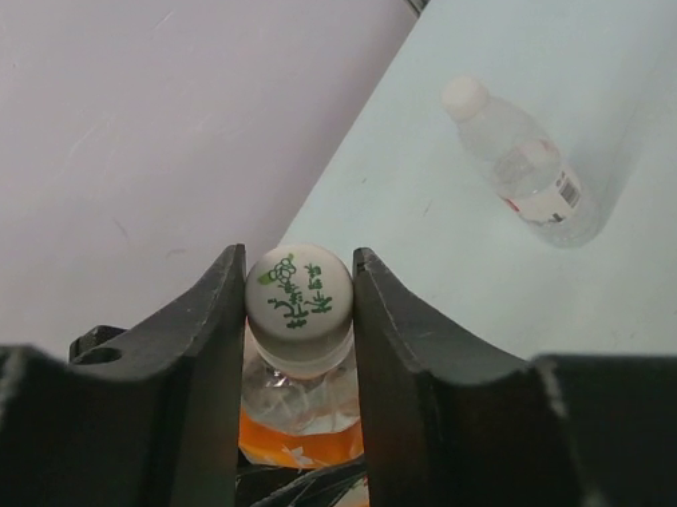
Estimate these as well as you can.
In a horizontally flipped copy of this photo, which side would the white cap at (297,284) be on compared with the bottle at (509,149), right or left?
[a] left [b] right
Answer: b
Mirror this picture across its vertical midline: is the bottle at (509,149) now right or left of centre?
[a] left [b] right
Answer: a
